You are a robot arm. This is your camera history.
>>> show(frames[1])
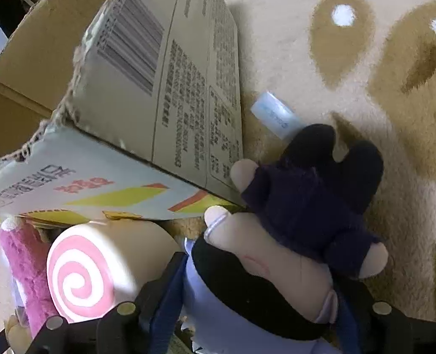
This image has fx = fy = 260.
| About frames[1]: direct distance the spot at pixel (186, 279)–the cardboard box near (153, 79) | 7.0 centimeters |
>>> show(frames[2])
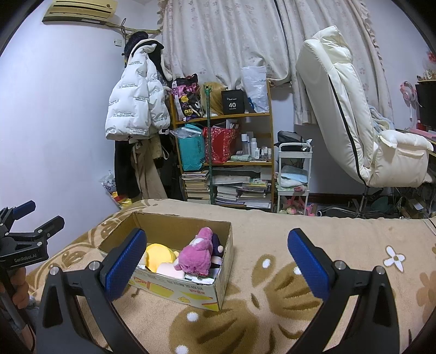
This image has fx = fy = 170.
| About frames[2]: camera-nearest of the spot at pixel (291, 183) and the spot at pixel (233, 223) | The spot at pixel (233, 223) |
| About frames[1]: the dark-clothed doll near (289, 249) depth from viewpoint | 8.4 centimeters |
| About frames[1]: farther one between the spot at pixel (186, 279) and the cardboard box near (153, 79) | The spot at pixel (186, 279) |
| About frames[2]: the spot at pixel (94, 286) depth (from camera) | 4.6 centimeters |
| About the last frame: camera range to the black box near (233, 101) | 99.4 centimeters |
